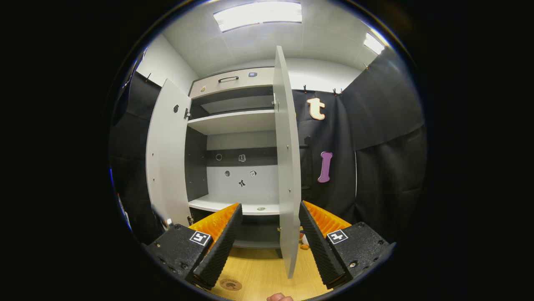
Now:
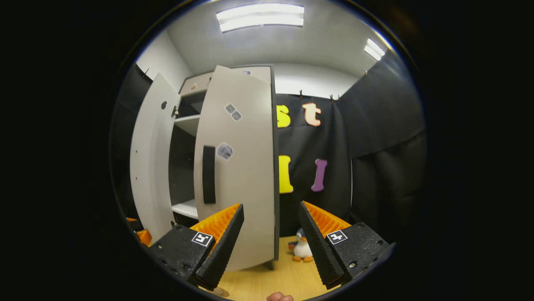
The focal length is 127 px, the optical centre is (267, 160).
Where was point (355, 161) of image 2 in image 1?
[359, 153]
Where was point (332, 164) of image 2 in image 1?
[337, 157]
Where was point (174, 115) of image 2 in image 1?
[186, 117]
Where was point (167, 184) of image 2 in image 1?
[183, 181]
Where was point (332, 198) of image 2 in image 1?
[338, 189]
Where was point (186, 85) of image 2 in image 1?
[195, 88]
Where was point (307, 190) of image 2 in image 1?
[314, 181]
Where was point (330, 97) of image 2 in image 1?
[333, 91]
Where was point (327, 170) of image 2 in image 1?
[332, 162]
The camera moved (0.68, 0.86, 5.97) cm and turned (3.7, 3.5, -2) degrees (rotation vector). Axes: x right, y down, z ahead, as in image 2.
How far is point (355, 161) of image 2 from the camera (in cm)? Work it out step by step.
In image 1: (359, 153)
Lens distortion: too large to triangulate
Depth ~ 87.6 cm
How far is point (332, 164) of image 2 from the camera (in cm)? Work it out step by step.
In image 1: (337, 157)
Lens distortion: too large to triangulate
Depth ~ 94.4 cm
